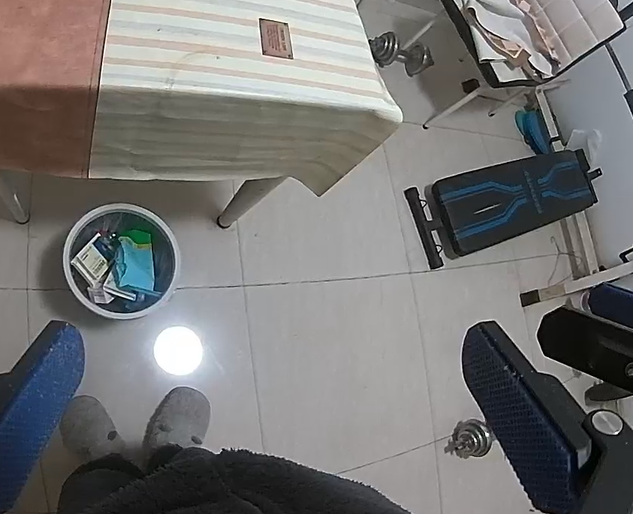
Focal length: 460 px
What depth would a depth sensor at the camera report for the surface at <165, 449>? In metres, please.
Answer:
0.97
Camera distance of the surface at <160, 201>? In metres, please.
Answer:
1.20
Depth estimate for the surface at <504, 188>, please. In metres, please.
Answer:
1.67
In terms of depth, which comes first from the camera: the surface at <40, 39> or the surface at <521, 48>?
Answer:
surface at <40, 39>
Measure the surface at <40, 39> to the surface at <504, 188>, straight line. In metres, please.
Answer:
1.62
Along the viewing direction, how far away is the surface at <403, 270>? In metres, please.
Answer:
1.53
